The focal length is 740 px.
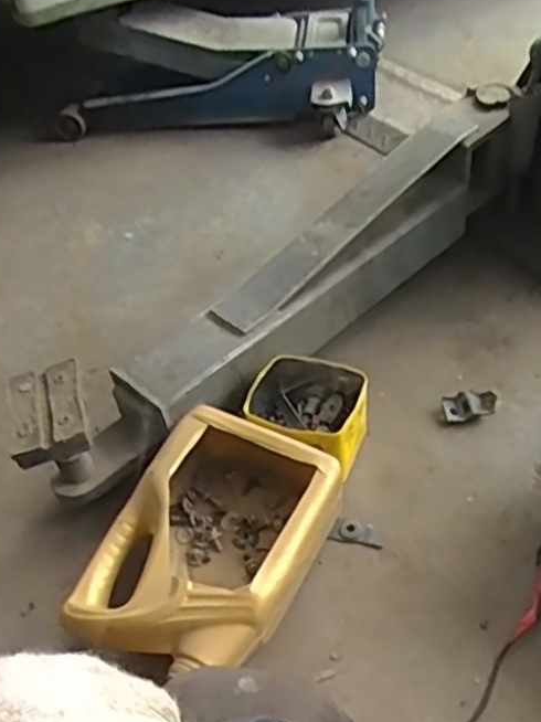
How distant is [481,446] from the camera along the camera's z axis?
36.96 inches

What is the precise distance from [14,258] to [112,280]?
20.5 cm

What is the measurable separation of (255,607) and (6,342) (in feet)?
2.167

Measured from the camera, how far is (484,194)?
120.5 centimetres

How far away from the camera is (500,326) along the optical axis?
1.110 meters

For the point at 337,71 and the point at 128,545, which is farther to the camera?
the point at 337,71

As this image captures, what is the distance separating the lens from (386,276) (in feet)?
3.571

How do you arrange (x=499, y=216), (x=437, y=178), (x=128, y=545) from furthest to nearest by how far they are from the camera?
(x=499, y=216), (x=437, y=178), (x=128, y=545)

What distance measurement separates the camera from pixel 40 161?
1.537m

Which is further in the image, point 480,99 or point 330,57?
point 330,57

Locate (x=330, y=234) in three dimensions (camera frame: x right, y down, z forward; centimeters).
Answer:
(8.2, -17.1, 102.0)

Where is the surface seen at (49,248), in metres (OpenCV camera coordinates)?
(-0.392, -0.197, 1.334)

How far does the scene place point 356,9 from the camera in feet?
4.877

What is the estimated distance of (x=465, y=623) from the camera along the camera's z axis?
774mm

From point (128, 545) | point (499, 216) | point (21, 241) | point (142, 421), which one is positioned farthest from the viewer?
point (21, 241)

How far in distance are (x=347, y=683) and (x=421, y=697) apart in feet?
0.244

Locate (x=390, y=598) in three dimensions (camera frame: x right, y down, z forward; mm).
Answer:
(132, 262, 805)

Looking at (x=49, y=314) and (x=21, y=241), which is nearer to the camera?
(x=49, y=314)

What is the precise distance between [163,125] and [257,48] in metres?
0.245

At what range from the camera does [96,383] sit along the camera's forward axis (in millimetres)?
1087

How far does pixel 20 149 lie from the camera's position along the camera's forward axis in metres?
1.540

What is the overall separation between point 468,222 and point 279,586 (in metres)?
0.723

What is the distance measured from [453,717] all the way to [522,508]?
0.871ft
